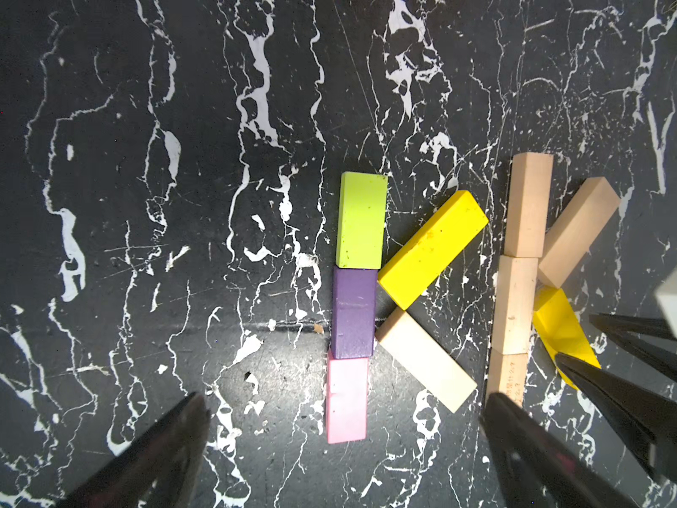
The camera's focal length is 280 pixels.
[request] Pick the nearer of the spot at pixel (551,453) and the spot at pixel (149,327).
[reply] The spot at pixel (551,453).
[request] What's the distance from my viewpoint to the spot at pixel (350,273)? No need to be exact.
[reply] 8 in.
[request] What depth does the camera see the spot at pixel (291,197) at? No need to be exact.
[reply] 8 in.
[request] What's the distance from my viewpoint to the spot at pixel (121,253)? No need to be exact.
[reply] 7 in.
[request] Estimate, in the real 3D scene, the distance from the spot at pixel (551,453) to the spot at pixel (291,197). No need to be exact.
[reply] 7 in.
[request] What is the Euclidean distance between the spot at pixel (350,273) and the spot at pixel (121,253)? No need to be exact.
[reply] 6 in.
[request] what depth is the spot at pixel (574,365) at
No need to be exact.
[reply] 8 in.
